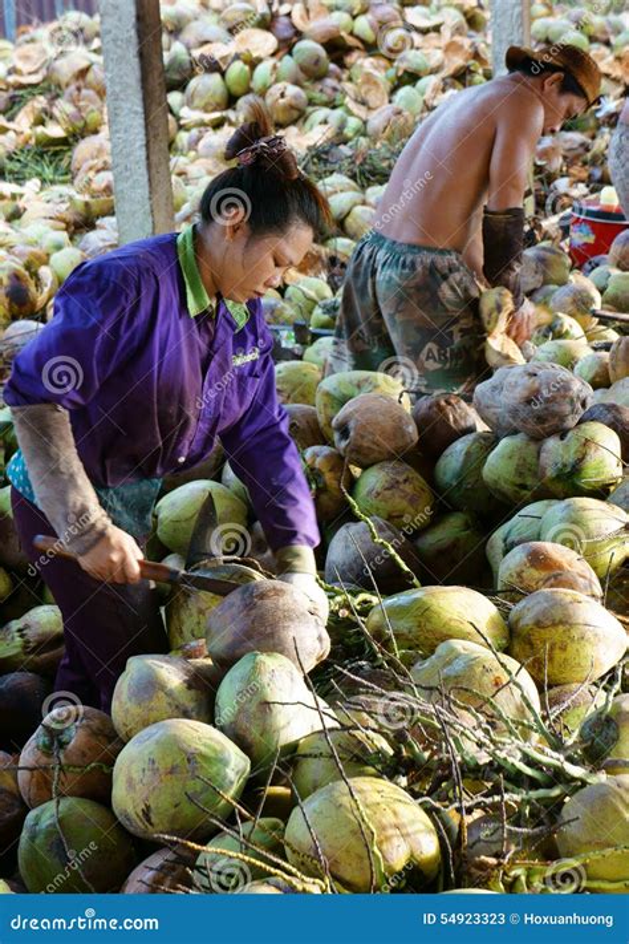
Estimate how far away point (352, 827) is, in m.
1.51
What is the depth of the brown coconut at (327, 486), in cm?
320.3
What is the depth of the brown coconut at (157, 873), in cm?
163.4
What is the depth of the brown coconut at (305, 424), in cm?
356.6
